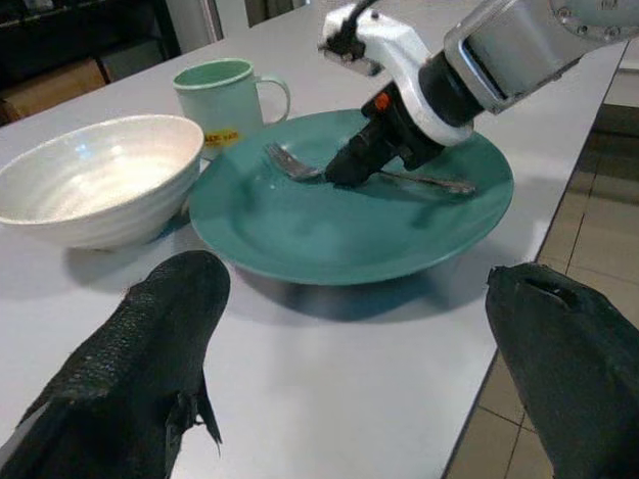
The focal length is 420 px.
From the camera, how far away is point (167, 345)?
68 mm

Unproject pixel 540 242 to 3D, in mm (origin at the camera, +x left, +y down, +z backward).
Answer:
(-138, 2, -259)

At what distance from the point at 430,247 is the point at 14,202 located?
286 millimetres

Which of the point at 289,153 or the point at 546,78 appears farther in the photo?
the point at 289,153

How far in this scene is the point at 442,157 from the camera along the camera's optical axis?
1.044 feet

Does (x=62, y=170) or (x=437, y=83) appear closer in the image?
(x=437, y=83)

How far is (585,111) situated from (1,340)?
0.503 m

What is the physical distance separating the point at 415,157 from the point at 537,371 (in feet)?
0.687

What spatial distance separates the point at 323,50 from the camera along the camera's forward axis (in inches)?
9.55

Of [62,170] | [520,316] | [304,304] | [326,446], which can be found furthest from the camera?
[62,170]

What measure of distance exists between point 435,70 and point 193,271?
19.9 cm

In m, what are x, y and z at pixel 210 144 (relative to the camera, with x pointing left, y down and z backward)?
(0.102, -0.089, -0.389)

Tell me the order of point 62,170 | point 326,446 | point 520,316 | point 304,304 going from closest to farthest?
point 520,316 < point 326,446 < point 304,304 < point 62,170

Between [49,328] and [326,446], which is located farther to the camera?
[49,328]

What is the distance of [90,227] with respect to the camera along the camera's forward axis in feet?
0.823

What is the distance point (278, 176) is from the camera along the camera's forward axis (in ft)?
1.140

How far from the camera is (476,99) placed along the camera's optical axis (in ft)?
0.733

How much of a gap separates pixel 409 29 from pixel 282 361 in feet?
0.667

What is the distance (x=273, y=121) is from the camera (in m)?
0.451

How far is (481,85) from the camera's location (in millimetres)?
216

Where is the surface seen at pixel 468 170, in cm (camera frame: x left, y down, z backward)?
(-10.7, -5.0, -29.7)

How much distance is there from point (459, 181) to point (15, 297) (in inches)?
12.66

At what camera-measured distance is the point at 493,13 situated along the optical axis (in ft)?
0.650
